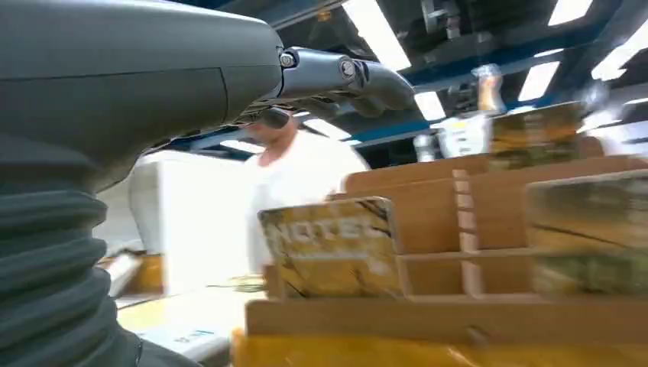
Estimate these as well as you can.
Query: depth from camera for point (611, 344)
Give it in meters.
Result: The camera is 0.10 meters from point (611, 344).
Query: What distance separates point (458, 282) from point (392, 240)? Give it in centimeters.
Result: approx 4 centimeters
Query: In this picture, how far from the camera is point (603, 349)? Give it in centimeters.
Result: It's 10 centimeters away.
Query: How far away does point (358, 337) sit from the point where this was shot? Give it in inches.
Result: Roughly 5 inches from the viewpoint.
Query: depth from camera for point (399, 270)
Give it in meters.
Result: It's roughly 0.13 meters from the lens.
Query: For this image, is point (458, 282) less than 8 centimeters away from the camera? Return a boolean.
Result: false
